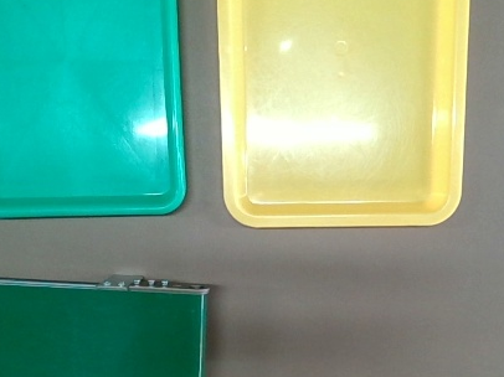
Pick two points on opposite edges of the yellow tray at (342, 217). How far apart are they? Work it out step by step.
Actual span ≈ 26.6 cm
Edge pixels: (220, 95), (466, 95)
Span in pixels = 466 - 220 = 246 px
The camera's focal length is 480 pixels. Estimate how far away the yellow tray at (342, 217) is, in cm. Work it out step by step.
Distance = focal length × actual span / span in pixels = 480 × 26.6 / 246 = 51.9 cm
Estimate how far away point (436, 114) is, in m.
0.541
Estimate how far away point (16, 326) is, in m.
0.498
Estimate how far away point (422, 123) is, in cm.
54.5
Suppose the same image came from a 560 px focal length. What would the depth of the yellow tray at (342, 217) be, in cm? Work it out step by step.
Distance = focal length × actual span / span in pixels = 560 × 26.6 / 246 = 60.6 cm
